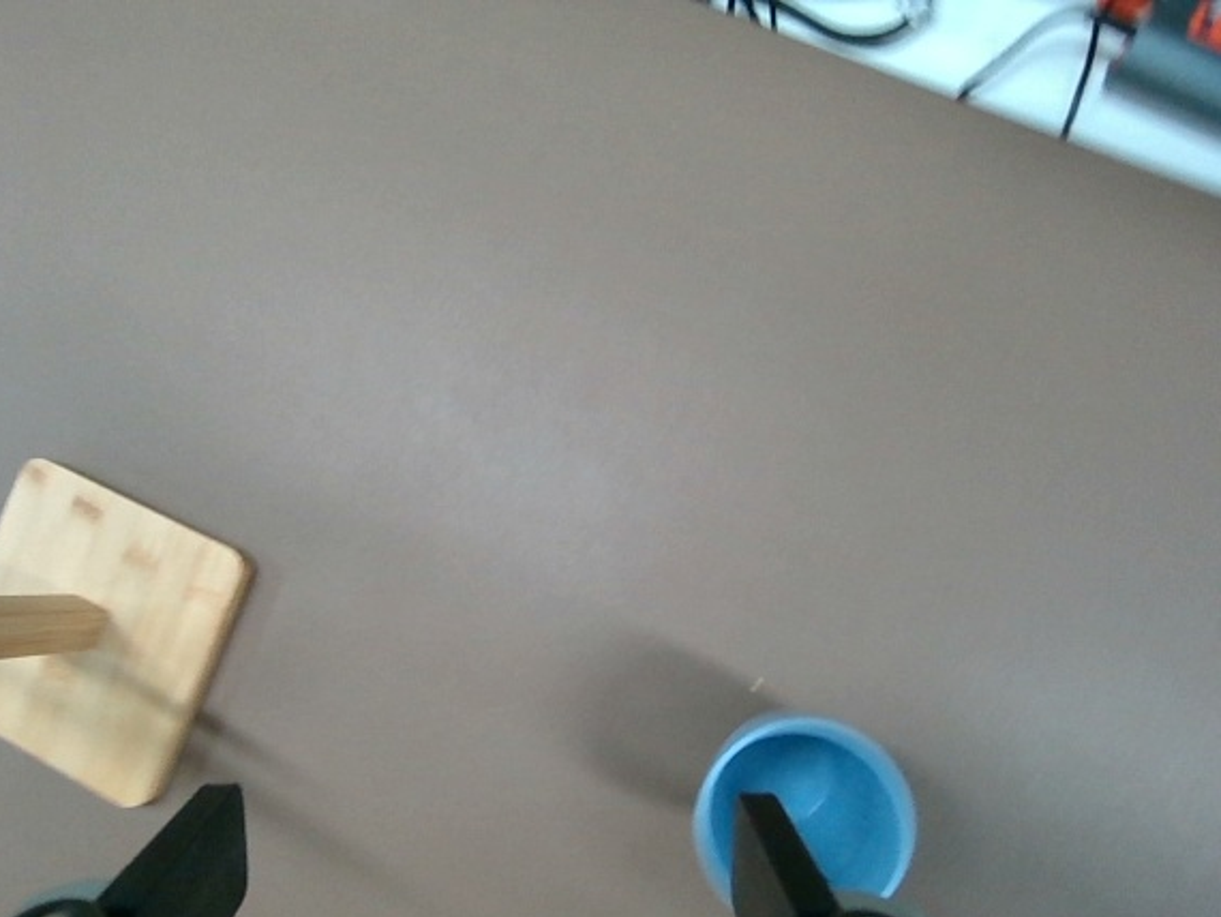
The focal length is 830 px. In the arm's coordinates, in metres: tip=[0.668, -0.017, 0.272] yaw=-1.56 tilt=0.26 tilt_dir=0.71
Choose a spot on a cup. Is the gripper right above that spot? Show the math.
Cup: at (838, 783)
Where the gripper would land: (615, 697)
Gap right in the image ≈ 0.109 m
Gap up in the image ≈ -0.040 m
Image right, in the arm's axes = (cos(yaw), sin(yaw)) = (cos(-1.56), sin(-1.56)) = (0.011, -1.000)
Image up, in the arm's axes = (-sin(yaw), cos(yaw)) = (1.000, 0.011)
Move = gap right × image right + gap up × image up = 0.109 × (0.011, -1.000) + (-0.040) × (1.000, 0.011) = (-0.039, -0.109) m
Target = tip + move = (0.668, -0.017) + (-0.039, -0.109) = (0.629, -0.126) m
Length of the move = √((-0.039)² + (-0.109)²) = 0.116 m
Lined up (within 0.02 m)? 0.116 ≥ 0.02, so no
